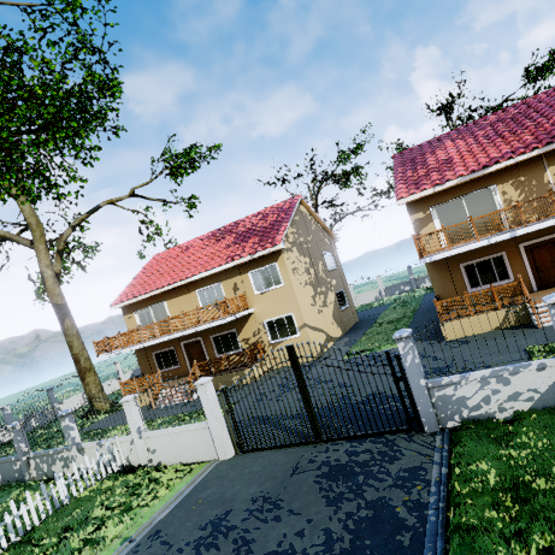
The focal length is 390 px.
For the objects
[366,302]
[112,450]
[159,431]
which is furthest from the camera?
[366,302]

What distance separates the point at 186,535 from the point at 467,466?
6.13 meters

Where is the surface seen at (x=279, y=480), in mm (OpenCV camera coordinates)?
(91, 4950, 9475)

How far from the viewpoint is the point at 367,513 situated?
23.4ft

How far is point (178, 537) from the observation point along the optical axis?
8.63 meters

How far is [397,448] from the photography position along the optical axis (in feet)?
29.6

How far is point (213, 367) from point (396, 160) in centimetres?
1590

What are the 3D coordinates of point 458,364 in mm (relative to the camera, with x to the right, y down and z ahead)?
(6407, 3058, 13222)

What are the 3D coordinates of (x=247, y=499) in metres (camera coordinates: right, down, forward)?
(-0.67, 5.19, 9.19)

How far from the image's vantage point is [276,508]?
8353 mm

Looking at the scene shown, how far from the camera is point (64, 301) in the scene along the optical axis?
27.2 m

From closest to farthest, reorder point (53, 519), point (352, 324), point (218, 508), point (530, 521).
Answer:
point (530, 521) < point (218, 508) < point (53, 519) < point (352, 324)

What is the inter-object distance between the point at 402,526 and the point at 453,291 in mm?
13646

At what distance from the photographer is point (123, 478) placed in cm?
1290

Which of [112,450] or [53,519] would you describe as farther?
[112,450]

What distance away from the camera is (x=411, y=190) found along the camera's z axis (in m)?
17.9

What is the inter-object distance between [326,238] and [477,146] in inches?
517

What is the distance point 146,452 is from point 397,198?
14.8m

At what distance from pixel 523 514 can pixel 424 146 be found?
20.1 meters

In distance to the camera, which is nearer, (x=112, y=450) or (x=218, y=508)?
(x=218, y=508)

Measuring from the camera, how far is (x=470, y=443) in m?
7.92

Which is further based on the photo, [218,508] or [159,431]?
[159,431]

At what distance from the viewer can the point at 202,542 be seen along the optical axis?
8126 mm
